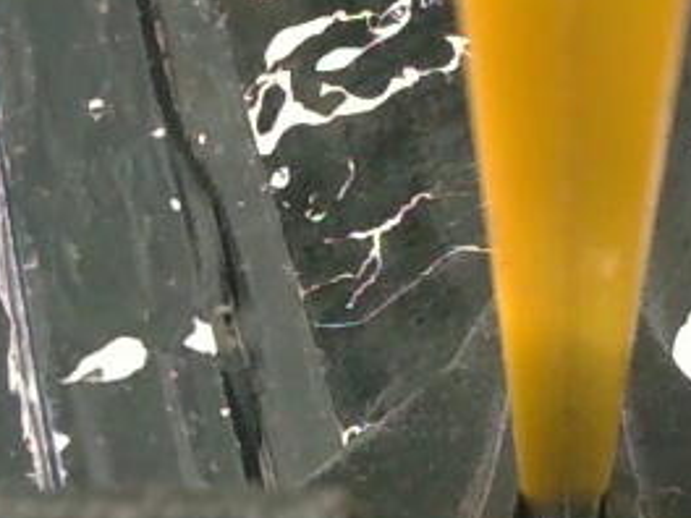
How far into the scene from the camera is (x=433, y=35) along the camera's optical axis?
36.1 cm

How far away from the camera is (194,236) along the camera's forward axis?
0.389 metres

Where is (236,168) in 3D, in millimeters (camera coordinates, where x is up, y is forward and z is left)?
(30, 385, 34)

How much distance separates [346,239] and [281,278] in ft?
0.083

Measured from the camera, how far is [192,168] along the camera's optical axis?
15.55 inches

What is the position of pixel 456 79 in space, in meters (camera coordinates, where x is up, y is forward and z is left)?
(0.056, 0.354, -0.035)

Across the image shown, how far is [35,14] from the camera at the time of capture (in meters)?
0.436

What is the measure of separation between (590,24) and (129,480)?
345 millimetres

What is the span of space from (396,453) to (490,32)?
0.131ft

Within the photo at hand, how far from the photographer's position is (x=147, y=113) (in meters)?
0.406

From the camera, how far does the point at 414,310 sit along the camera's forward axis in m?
0.346

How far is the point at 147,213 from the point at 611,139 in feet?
1.143

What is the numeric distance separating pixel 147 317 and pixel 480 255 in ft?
0.376

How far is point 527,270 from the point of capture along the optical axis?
69 millimetres

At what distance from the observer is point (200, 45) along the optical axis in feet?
1.317

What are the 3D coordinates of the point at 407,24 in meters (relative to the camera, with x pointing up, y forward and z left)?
(0.076, 0.366, -0.020)

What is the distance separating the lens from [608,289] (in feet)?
0.229
